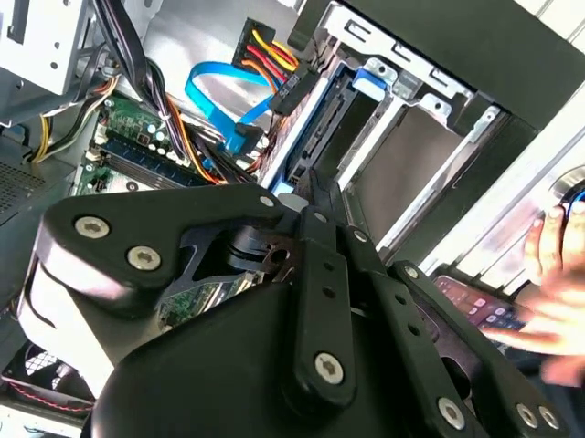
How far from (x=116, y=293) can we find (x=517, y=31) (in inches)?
7.25

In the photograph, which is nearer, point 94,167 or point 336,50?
point 336,50

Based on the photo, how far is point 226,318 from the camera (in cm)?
7.5

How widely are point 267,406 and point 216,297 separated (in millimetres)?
299

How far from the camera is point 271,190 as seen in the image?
0.740ft

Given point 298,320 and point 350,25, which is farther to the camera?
point 350,25

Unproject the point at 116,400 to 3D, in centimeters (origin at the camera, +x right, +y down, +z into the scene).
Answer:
(-2.6, 2.7, 5.3)

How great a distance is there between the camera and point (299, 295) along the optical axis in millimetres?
82

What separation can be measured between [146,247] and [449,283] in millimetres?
427

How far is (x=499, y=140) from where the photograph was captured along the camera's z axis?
0.180 m

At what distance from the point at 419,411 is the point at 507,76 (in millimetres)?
159

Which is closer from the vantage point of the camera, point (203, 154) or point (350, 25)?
point (350, 25)

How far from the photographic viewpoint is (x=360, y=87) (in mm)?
179

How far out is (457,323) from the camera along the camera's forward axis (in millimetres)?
108

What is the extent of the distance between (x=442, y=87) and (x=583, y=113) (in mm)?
275

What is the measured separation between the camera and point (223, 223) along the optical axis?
0.100m

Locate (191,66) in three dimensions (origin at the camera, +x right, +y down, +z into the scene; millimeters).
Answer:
(-90, -136, 326)

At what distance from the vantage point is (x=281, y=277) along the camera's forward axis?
10.4 cm

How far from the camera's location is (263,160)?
0.285m

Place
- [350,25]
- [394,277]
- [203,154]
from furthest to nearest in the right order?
[203,154] > [350,25] > [394,277]

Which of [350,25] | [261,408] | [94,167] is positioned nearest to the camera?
[261,408]

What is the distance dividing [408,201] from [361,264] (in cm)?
15.4

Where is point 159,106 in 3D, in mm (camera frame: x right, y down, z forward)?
(-98, -82, 269)
